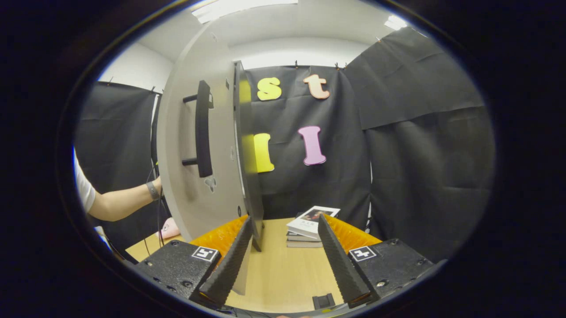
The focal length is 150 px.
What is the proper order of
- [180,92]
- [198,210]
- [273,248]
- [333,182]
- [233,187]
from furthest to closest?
[333,182]
[273,248]
[233,187]
[198,210]
[180,92]

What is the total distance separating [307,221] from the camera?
0.571m

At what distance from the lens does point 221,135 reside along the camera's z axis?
0.995ft

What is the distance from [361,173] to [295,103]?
0.677 metres

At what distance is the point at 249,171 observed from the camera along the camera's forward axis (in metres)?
0.506

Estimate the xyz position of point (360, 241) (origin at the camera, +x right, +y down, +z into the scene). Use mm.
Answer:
(58, 68, 81)

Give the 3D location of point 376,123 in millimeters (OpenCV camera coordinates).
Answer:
(550, -262, 694)

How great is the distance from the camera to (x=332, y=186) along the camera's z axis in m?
0.845

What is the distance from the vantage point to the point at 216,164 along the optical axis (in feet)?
0.831

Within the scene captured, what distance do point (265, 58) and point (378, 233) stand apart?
5.916ft

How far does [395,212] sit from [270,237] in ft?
2.376

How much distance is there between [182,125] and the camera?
13.8 centimetres

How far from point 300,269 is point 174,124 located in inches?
22.27

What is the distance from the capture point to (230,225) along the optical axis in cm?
11.8

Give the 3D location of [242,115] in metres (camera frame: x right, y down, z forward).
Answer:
(-0.146, -0.188, 0.457)

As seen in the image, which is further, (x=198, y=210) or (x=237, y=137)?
(x=237, y=137)

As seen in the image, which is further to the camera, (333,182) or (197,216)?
(333,182)

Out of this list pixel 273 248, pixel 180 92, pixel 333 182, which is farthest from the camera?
pixel 333 182

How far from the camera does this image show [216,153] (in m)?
0.262

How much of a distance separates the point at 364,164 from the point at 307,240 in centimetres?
63.4

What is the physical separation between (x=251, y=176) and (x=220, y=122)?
28.5cm

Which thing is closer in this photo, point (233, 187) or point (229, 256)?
point (229, 256)

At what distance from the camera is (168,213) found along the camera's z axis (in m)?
0.785
